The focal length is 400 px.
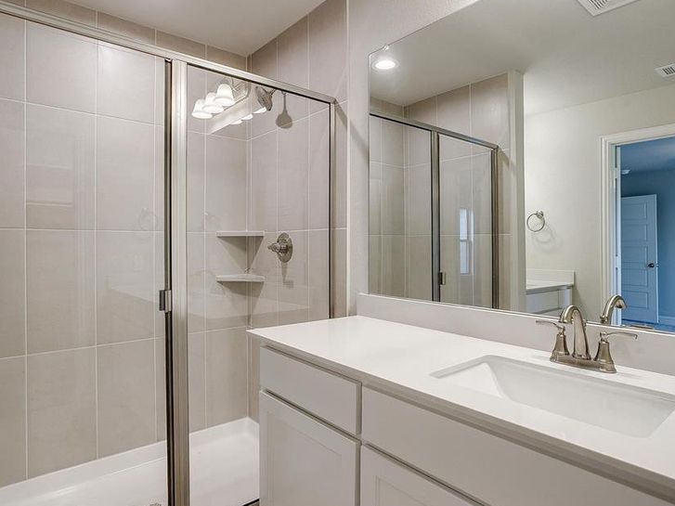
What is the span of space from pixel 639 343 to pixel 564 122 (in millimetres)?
638

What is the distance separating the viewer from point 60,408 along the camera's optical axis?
4.96ft

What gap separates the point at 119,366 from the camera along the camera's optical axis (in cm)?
153

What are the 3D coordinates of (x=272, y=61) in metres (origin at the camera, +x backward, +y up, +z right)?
(-2.30, 1.09, -0.38)

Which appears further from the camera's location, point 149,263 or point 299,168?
point 299,168

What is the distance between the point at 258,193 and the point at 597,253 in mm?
1242

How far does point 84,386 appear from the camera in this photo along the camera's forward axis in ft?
5.03

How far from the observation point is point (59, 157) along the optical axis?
138 centimetres

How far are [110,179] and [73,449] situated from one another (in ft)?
3.53

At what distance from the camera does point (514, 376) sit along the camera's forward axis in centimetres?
110

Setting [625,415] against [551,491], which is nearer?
[551,491]

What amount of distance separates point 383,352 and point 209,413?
0.89m

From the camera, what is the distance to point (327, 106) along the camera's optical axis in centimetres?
190

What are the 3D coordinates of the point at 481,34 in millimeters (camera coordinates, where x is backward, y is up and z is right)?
(-1404, 738, 483)

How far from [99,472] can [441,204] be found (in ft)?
5.73

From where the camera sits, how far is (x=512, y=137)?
51.6 inches

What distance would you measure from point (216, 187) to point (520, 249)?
1.11 metres

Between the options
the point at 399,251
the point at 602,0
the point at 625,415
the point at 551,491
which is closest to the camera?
the point at 551,491

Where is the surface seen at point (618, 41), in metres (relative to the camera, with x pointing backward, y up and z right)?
(-1.11, 0.56, 0.74)

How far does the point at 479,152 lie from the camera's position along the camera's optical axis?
1.40 metres

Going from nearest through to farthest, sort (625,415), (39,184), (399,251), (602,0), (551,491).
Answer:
1. (551,491)
2. (625,415)
3. (602,0)
4. (39,184)
5. (399,251)

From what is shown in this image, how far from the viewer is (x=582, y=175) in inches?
46.9
